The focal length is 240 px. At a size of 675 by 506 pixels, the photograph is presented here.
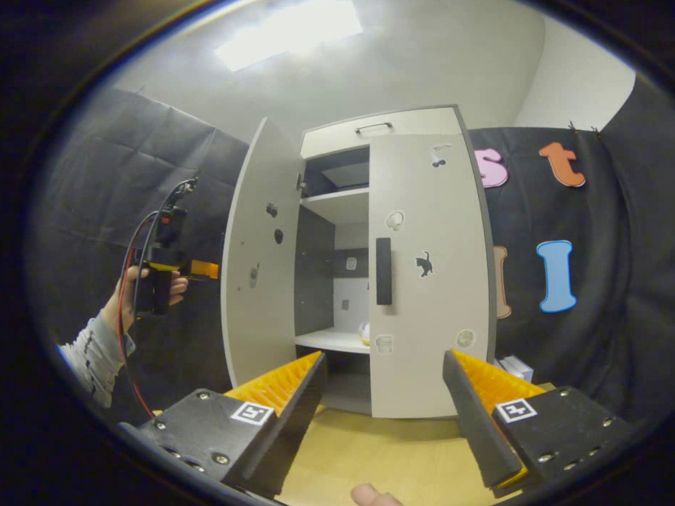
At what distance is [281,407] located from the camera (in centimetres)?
8.0

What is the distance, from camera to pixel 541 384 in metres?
0.516

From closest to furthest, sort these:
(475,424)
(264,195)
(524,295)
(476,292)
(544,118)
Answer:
(475,424)
(476,292)
(264,195)
(524,295)
(544,118)

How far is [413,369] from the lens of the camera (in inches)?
17.00

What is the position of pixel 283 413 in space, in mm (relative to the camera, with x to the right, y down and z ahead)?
(-28, 76, 74)

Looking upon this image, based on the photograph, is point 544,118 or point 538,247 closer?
point 538,247

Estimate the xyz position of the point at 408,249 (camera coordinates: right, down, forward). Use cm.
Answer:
(15.6, -0.8, 49.0)

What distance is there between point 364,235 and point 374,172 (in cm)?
37.2

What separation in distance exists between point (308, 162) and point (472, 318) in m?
0.697

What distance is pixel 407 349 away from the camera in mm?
447

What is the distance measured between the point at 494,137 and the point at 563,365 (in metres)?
1.235

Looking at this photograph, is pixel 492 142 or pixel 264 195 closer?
pixel 264 195

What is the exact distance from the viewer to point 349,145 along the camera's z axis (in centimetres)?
64.3

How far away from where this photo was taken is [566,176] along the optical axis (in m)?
0.569

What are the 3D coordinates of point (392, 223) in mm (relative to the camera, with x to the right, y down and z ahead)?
(123, -78, 510)

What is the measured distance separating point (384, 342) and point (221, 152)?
3.273 ft

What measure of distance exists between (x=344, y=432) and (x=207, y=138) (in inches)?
50.23

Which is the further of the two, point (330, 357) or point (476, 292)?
point (330, 357)

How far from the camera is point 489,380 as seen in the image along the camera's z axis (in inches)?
3.21

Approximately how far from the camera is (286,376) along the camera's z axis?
0.110m

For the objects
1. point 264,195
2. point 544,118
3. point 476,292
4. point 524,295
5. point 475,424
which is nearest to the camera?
point 475,424

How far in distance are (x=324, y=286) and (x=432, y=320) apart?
454 mm

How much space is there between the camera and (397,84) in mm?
1350
